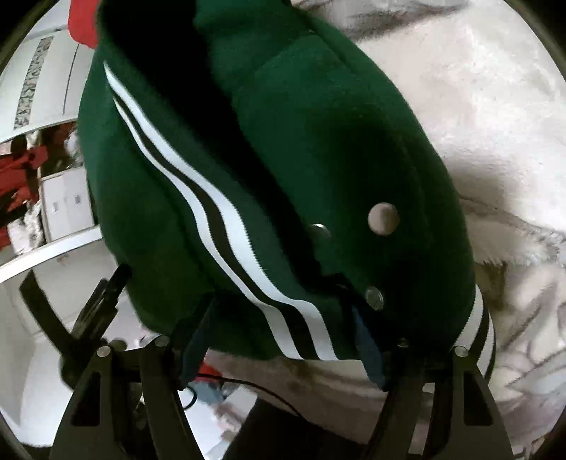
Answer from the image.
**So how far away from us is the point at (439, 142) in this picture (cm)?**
Approximately 7.8 cm.

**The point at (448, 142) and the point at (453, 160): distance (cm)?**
Approximately 0.9 cm.

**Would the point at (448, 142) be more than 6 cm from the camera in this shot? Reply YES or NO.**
YES.

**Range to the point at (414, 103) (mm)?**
Approximately 78 mm.

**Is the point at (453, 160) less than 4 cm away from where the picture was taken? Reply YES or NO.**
NO.

